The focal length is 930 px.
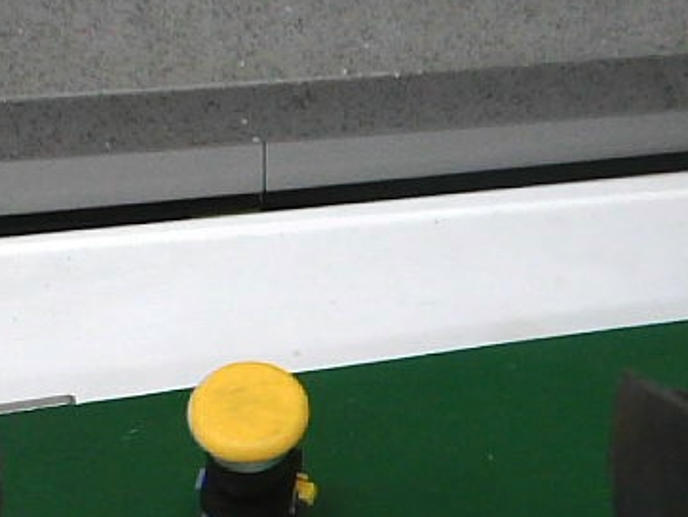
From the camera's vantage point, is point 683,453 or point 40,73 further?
point 40,73

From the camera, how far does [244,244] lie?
0.56m

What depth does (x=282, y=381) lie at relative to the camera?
298 mm

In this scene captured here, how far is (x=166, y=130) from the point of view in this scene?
1.717 feet

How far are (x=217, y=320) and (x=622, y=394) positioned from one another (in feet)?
1.36

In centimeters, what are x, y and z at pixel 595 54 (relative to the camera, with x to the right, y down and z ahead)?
(14.5, -11.8, 54.6)

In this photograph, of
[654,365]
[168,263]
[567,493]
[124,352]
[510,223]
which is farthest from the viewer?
[510,223]

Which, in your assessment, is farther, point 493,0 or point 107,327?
point 493,0

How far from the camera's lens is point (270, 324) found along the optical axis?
1.676 ft

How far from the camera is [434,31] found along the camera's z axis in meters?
0.56

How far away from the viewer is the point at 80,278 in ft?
1.74

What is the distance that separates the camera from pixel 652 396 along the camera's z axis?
10.2 cm

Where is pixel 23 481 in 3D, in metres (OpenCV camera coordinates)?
(-0.121, 0.084, 0.351)

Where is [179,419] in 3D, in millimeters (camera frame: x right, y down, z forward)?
(-66, 65, 374)

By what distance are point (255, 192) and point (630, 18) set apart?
253 millimetres

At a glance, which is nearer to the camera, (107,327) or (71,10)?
(107,327)

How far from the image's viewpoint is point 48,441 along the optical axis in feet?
1.19

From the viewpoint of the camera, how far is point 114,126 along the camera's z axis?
515 millimetres

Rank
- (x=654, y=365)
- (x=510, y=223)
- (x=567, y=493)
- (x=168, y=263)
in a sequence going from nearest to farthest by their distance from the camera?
(x=567, y=493) → (x=654, y=365) → (x=168, y=263) → (x=510, y=223)

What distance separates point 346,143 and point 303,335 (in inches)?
5.10

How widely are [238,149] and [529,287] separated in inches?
7.43

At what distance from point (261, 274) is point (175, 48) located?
0.14 meters

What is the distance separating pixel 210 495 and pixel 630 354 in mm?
200
